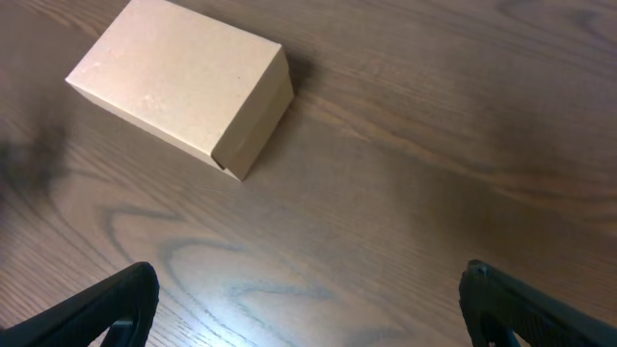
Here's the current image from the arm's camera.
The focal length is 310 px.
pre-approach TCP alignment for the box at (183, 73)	12.5 cm to the left, 3.1 cm up.
